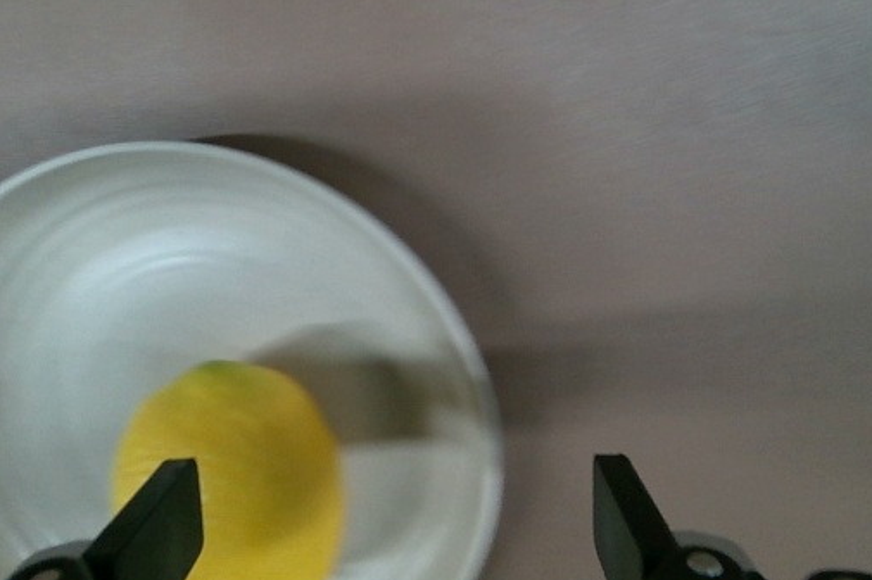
The sideways and vertical offset from the gripper's axis to the plate @ x=61, y=271 is 113 mm to the left and 37 mm up.
The lateral shift required before the jaws line up with the lemon @ x=232, y=487 is 46 mm to the left.
The plate @ x=61, y=271 sits 216 mm from the camera.
Measured along the approach axis, the fingertips are short of the lemon @ x=232, y=487 by 14 mm.
In the gripper's camera frame, the direction toward the lemon @ x=232, y=487 is down.
